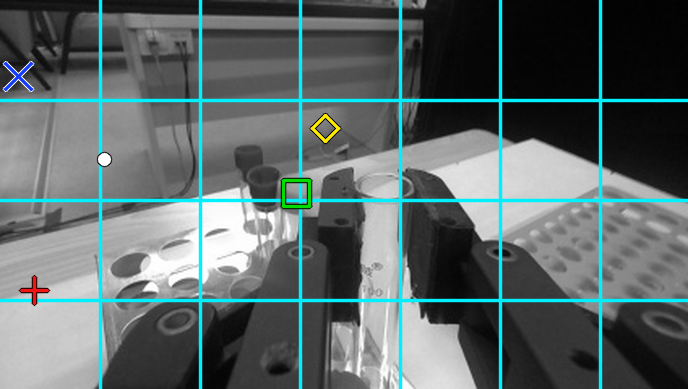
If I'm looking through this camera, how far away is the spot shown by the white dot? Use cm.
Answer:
181 cm
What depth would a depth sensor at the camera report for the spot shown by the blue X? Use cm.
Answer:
284 cm
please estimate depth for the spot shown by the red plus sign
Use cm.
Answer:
28 cm
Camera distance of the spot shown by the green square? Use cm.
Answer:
15 cm
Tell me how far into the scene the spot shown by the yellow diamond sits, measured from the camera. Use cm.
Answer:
235 cm
